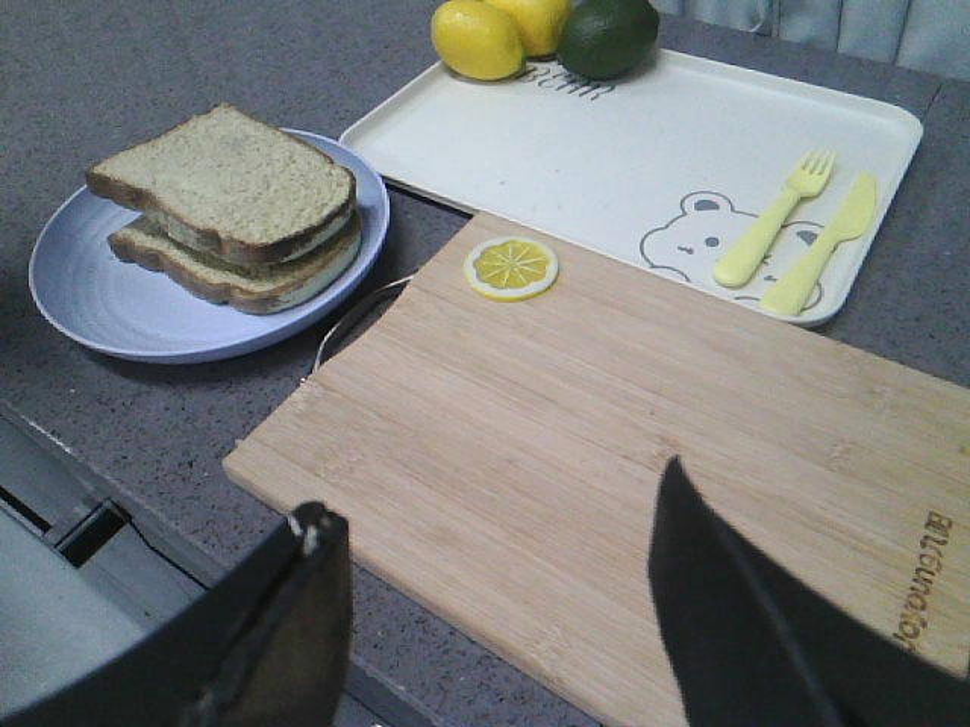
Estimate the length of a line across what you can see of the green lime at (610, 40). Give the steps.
Real size ~ 7.6 cm
Endpoints: (561, 40), (655, 40)
Size in the image = 655 - 561 = 94 px
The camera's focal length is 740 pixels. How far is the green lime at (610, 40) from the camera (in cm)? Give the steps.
Depth = focal length * real size / size in the image = 740 * 7.6 / 94 = 59.8 cm
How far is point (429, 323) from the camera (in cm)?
43.7
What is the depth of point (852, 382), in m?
0.393
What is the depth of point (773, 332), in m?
0.419
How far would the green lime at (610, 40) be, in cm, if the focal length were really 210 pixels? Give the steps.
Depth = focal length * real size / size in the image = 210 * 7.6 / 94 = 17.0 cm
